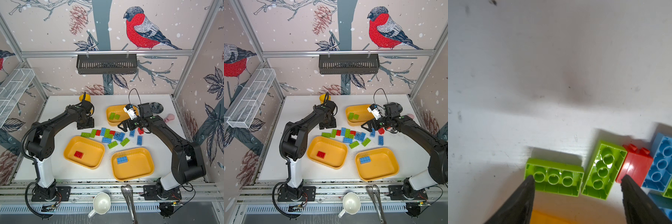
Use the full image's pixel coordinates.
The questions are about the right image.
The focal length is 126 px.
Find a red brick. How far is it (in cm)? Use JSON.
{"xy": [635, 168], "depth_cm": 14.2}
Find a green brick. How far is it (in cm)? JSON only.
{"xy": [554, 177], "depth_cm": 14.7}
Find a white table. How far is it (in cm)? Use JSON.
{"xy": [535, 77], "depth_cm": 12.7}
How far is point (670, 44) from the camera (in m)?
0.128
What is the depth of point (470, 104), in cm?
12.9
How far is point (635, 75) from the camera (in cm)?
13.3
